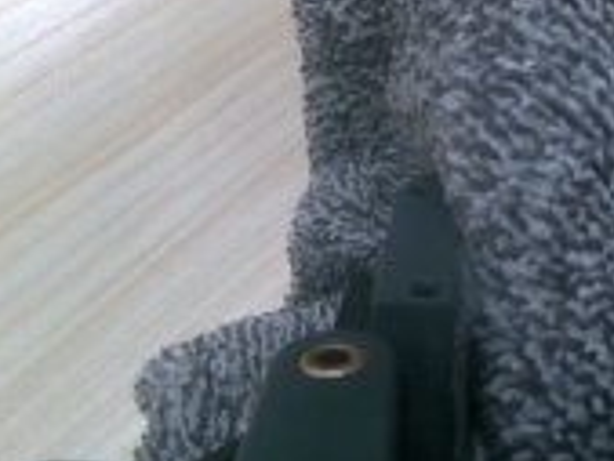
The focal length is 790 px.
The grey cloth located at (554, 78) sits 7 cm from the camera.
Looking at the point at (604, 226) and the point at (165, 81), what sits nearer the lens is the point at (604, 226).
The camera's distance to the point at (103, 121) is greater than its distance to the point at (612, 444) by 13 cm.
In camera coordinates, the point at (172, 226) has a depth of 18 cm.
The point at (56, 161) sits 19 cm from the camera.
